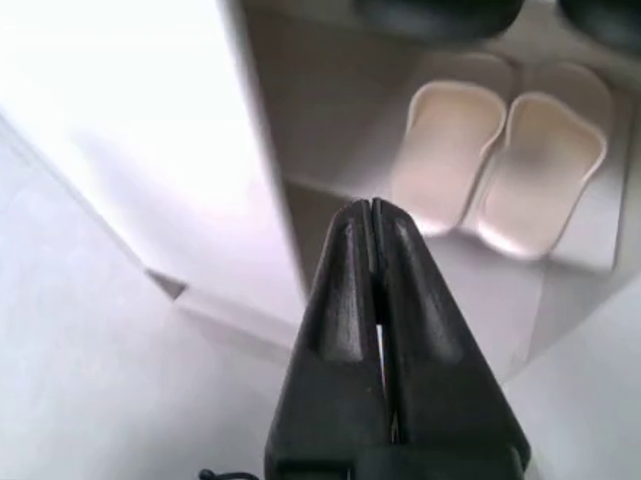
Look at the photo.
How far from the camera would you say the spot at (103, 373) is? 0.803 m
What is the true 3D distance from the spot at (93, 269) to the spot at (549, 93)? 0.813 m
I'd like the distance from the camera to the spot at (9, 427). 0.794 m
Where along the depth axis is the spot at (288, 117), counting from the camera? 0.530 m
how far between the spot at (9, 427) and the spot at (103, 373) 0.173 m
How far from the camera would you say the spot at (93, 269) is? 0.899 m
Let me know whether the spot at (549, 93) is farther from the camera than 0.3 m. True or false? true
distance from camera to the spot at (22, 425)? 0.792 m
